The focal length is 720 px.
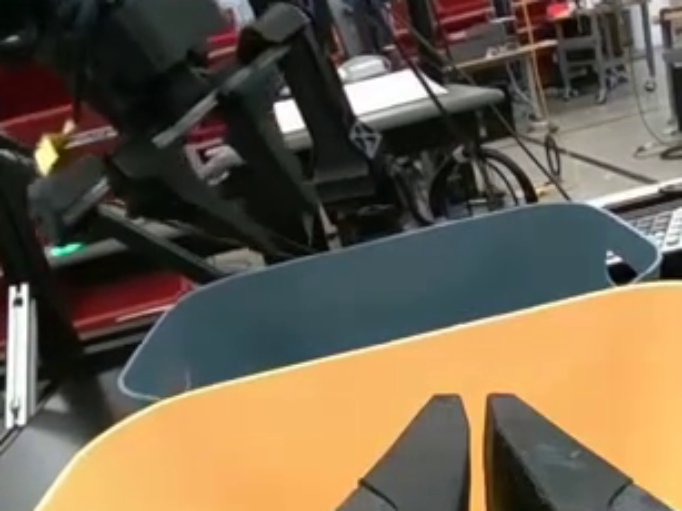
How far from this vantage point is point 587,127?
15.610 feet

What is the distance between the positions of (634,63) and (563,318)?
5.02 metres

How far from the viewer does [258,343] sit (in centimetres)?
50.9

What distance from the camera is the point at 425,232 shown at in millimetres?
495

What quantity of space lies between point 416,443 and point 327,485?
24.5 cm

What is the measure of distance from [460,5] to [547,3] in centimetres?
57.7

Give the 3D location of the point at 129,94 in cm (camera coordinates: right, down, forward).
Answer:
(-10.7, -8.2, 38.2)

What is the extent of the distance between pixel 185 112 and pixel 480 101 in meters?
0.82

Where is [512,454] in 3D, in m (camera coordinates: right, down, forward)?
(0.019, 0.022, 0.079)

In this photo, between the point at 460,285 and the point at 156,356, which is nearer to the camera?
the point at 156,356

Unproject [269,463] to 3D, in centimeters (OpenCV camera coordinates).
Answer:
(-3.1, 9.2, 31.4)

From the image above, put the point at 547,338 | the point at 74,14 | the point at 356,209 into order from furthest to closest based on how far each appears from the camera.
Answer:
the point at 356,209 → the point at 74,14 → the point at 547,338

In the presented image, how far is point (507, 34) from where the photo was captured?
4818 millimetres

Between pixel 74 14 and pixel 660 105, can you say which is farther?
pixel 660 105

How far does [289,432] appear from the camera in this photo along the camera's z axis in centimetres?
31.2

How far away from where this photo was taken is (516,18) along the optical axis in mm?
4816

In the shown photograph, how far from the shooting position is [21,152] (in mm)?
732

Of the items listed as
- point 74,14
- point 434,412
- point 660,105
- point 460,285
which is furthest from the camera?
point 660,105

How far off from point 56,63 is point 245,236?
12.8 cm

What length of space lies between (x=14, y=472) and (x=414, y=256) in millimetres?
369

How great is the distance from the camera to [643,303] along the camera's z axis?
0.980 ft

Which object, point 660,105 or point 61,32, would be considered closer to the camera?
point 61,32

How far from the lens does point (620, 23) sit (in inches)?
185.94
